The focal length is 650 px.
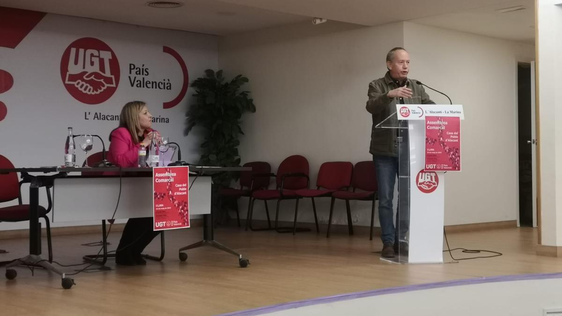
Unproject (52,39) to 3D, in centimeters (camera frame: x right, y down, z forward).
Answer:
(-288, -150, 816)

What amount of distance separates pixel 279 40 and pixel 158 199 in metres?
4.86

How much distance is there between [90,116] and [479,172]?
16.8 feet

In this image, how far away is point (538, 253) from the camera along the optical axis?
5.64m

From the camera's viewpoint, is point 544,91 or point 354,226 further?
point 354,226

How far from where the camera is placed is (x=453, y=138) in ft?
16.3

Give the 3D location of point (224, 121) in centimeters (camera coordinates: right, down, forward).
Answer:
(-80, -51, 906)

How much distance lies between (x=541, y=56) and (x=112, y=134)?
12.1 feet

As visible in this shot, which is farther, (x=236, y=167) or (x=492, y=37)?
(x=492, y=37)

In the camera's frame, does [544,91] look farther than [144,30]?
No

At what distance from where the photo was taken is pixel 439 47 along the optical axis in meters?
7.91

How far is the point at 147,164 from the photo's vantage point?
4.87 metres

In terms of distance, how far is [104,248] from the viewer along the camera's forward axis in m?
5.14

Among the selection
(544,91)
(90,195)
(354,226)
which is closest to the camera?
(90,195)

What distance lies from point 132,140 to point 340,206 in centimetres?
367

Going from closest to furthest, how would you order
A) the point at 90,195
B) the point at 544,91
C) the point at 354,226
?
the point at 90,195
the point at 544,91
the point at 354,226

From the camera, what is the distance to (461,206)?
8.07m

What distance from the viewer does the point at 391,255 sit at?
5359 millimetres

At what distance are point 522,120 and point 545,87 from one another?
3.64m

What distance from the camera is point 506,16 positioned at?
24.3 feet

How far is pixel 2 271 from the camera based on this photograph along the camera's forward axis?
4.98 meters

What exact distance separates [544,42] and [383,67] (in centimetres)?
229

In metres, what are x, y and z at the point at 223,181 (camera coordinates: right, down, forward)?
(-0.81, 0.34, 9.09)
